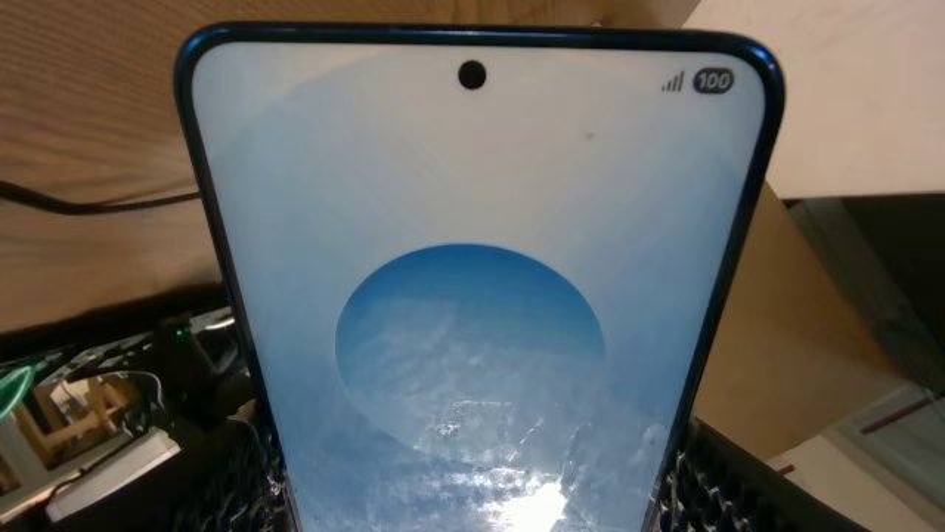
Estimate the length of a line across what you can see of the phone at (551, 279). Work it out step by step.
True size ≈ 8.0 cm
Edges: (225, 276), (729, 282)
Size in pixels = sqrt((729 - 225)^2 + (282 - 276)^2) = 504 px
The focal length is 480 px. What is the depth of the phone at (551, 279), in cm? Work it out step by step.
Depth = focal length * true size / size in pixels = 480 * 8.0 / 504 = 7.6 cm
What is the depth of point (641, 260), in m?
0.074
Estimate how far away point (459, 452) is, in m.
0.092
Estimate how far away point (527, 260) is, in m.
0.075
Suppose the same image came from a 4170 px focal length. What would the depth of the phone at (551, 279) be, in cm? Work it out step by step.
Depth = focal length * true size / size in pixels = 4170 * 8.0 / 504 = 66.2 cm
